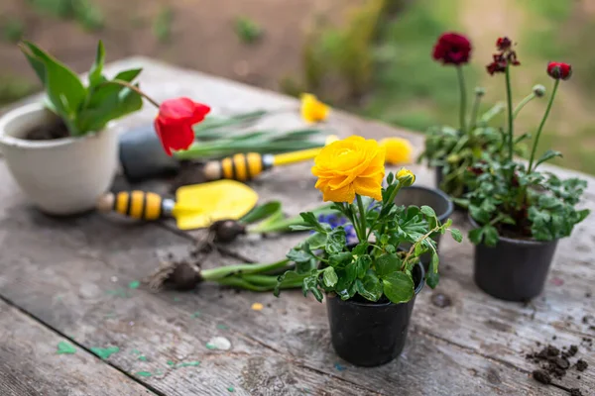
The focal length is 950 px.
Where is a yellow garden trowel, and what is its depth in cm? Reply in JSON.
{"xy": [184, 204], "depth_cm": 127.9}
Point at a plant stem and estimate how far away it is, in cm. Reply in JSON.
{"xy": [510, 110], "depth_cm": 106.9}
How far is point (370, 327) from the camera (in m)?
0.98
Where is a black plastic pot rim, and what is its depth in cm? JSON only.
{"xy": [390, 302], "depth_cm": 96.6}
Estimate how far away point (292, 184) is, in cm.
134.7
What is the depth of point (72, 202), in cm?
126.3
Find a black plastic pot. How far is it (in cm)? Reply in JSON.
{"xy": [371, 327], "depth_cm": 98.4}
